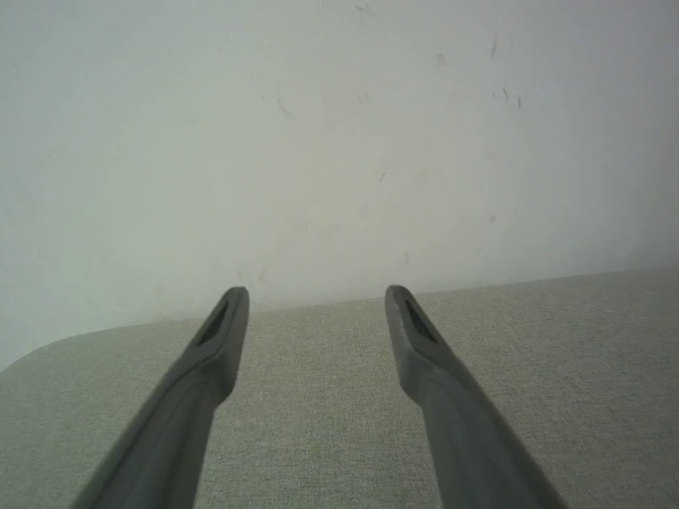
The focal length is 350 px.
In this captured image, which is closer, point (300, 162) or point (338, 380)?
point (338, 380)

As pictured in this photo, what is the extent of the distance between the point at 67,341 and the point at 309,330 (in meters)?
0.36

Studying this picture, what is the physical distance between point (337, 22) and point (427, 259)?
0.33 metres

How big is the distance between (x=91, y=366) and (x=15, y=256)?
318 mm

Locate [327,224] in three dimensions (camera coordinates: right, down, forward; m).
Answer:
(-0.017, -0.043, 0.498)

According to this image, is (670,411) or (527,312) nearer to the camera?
(670,411)

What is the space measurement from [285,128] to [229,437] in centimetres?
35.1

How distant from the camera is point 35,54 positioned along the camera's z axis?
15.80 inches

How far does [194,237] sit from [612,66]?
588mm

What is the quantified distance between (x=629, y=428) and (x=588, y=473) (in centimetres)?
4.7

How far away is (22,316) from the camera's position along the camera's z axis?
0.58 m

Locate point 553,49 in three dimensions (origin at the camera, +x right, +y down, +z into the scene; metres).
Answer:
(0.250, -0.240, 0.395)

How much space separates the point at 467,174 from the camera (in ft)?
1.52

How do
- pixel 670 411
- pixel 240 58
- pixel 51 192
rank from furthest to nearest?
pixel 51 192, pixel 240 58, pixel 670 411

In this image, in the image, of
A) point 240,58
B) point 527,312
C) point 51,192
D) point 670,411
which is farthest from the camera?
point 51,192

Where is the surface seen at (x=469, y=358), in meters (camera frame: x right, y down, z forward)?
(0.109, 0.087, 0.295)

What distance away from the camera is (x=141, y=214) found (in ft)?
1.62

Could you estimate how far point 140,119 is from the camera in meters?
0.44

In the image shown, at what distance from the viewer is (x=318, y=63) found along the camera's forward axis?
0.41m

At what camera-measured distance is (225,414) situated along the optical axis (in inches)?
10.63

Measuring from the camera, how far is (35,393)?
0.34 metres

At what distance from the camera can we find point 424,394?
0.253 feet

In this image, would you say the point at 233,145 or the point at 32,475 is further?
the point at 233,145
